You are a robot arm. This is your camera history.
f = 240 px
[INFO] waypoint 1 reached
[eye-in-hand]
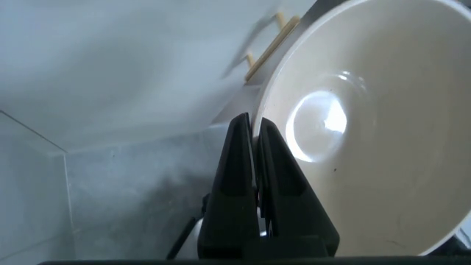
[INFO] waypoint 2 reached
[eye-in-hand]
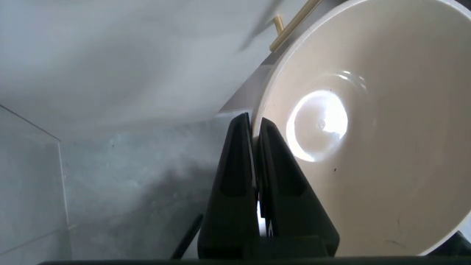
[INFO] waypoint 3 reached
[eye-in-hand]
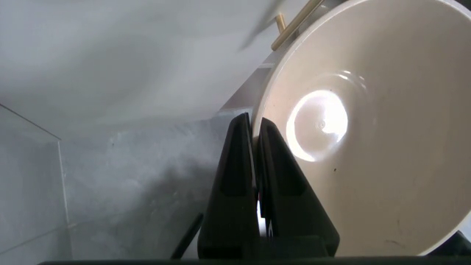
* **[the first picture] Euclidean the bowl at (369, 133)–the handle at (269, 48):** 7 in
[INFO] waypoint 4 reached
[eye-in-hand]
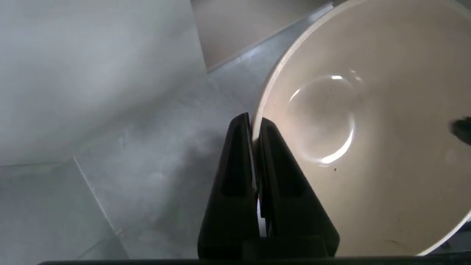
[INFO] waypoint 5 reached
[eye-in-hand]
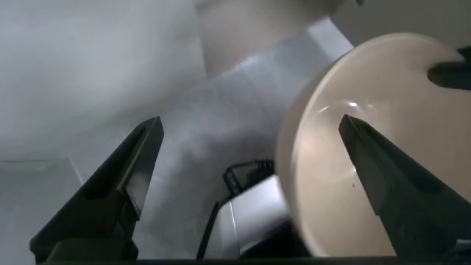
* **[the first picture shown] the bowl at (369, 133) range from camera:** 7 in
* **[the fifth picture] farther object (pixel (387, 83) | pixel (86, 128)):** pixel (86, 128)
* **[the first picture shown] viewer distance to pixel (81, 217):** 29 in
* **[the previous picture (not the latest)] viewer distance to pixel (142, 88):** 18 in
